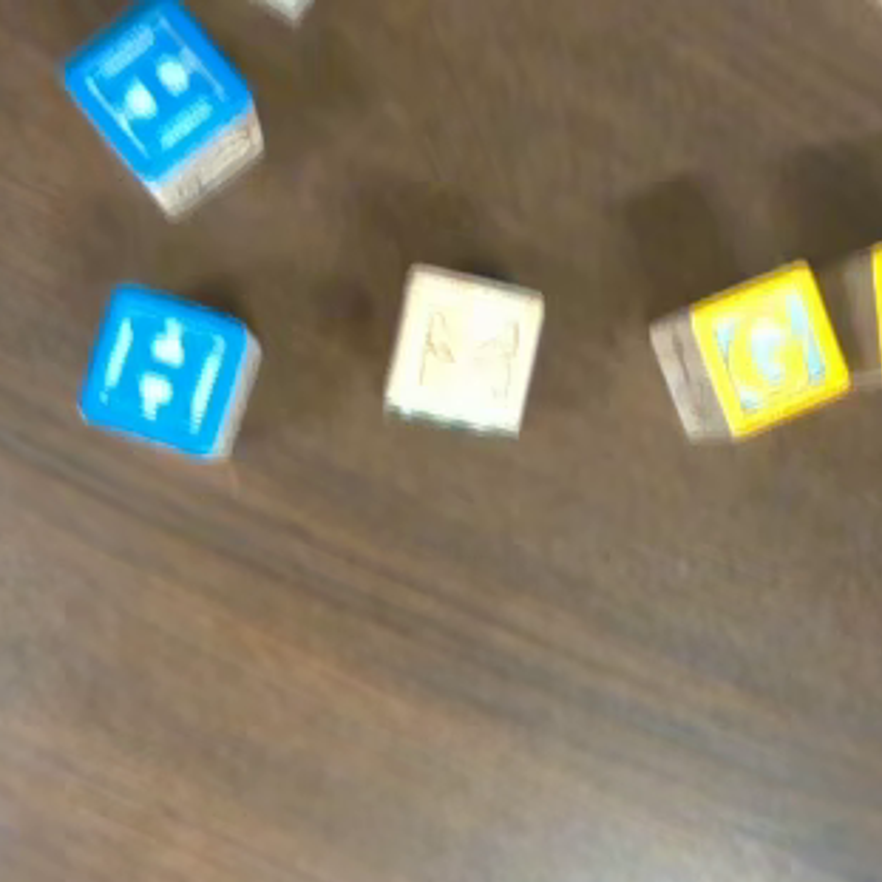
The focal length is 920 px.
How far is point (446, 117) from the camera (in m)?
0.230
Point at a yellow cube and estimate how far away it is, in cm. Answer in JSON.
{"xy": [758, 327], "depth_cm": 20.9}
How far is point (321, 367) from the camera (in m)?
0.232
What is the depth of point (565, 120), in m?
0.232
